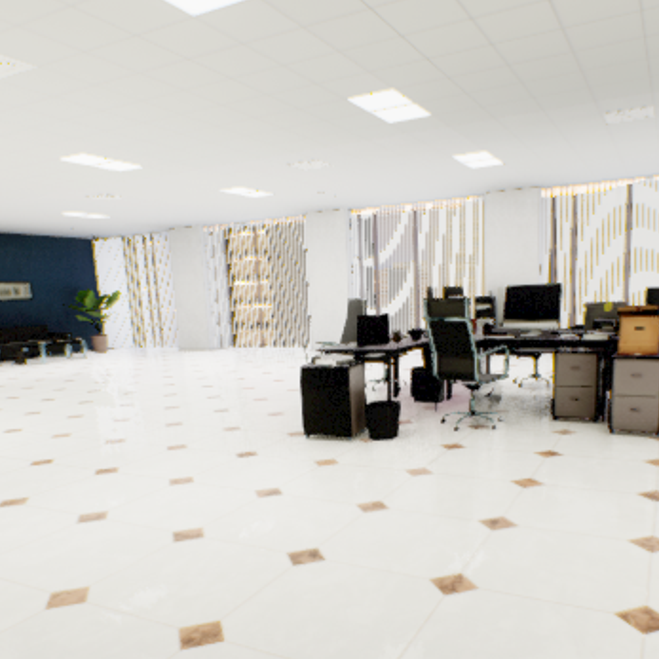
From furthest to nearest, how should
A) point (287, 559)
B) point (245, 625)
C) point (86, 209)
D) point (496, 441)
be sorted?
point (86, 209) > point (496, 441) > point (287, 559) > point (245, 625)

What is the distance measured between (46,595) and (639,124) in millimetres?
7450

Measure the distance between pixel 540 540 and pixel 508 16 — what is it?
3.40 meters

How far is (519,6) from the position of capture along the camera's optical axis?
4146 mm

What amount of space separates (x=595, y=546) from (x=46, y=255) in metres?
16.1

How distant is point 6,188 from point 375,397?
258 inches

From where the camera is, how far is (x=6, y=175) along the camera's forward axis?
876 cm

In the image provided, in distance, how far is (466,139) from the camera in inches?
299

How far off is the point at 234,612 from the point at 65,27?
384 cm

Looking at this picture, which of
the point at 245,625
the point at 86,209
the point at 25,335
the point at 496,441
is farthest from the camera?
the point at 25,335

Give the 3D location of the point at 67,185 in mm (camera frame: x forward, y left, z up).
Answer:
(9578, 3848, 2050)

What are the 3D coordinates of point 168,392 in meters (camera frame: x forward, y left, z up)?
(8.62, 2.25, -0.93)

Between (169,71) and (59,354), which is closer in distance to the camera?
(169,71)

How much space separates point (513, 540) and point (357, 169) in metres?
7.12

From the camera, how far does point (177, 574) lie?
274cm

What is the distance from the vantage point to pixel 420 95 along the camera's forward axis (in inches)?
232

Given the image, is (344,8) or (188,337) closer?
(344,8)

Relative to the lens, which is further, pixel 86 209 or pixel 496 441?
pixel 86 209

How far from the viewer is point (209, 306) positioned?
611 inches

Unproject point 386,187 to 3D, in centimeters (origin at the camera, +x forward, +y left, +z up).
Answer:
(1072, -100, 234)

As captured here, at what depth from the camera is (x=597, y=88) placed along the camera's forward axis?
5.81 m

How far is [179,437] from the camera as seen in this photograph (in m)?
5.65

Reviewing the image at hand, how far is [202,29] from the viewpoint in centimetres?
437
